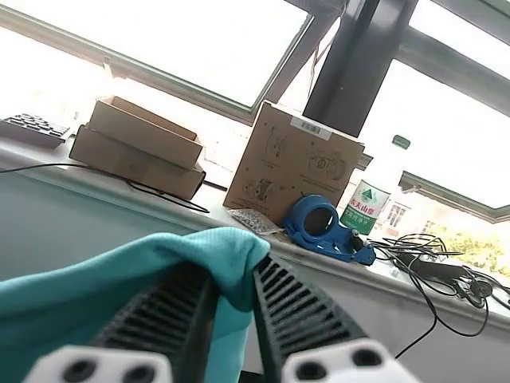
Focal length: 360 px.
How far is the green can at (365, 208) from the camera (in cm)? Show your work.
Real span ≈ 6.5 cm
Edge pixels: (350, 200), (378, 216)
Apparent span = √((378 - 350)² + (216 - 200)²) = 32 px
Depth = focal length · real span / apparent span = 360 · 6.5 / 32 = 73.1 cm
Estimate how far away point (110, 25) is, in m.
0.798
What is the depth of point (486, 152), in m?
1.035
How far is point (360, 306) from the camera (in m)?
0.666
